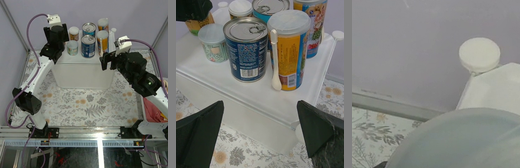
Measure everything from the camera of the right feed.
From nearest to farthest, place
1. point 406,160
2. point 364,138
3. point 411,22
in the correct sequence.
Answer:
point 406,160 → point 411,22 → point 364,138

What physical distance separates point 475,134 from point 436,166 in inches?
0.77

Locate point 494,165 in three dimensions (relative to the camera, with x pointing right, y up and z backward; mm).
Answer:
(21, -30, -116)

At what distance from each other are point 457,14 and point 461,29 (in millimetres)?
24

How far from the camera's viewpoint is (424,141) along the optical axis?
0.127 meters

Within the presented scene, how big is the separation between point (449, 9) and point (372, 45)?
16.8 centimetres

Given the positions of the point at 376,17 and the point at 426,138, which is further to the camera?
the point at 376,17

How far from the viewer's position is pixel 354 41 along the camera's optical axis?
564 millimetres

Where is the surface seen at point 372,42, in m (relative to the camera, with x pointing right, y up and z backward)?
(-0.098, 0.064, -0.549)

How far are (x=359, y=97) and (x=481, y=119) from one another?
57.3 centimetres

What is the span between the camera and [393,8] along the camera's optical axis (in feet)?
1.562

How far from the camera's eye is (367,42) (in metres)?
0.554

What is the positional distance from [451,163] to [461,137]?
11mm

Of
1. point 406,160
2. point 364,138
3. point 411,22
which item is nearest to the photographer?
point 406,160

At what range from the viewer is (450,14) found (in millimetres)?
448

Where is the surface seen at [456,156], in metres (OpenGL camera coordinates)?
(0.007, -0.027, -0.121)

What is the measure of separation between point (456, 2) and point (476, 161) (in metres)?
0.339

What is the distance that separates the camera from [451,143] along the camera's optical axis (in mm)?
124

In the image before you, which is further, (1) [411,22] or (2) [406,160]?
(1) [411,22]

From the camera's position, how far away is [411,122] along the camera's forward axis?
0.624 metres

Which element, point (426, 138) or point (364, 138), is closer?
point (426, 138)

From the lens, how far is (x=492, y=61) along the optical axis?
0.275 metres

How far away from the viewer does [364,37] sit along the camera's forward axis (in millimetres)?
545
